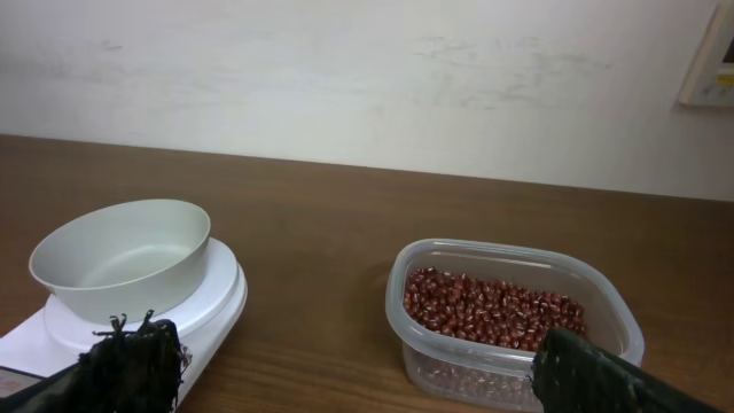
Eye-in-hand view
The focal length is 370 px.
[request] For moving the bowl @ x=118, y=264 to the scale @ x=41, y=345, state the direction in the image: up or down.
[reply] down
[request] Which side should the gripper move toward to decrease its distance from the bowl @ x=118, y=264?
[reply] left
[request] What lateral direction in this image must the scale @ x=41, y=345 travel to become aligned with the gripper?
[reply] right
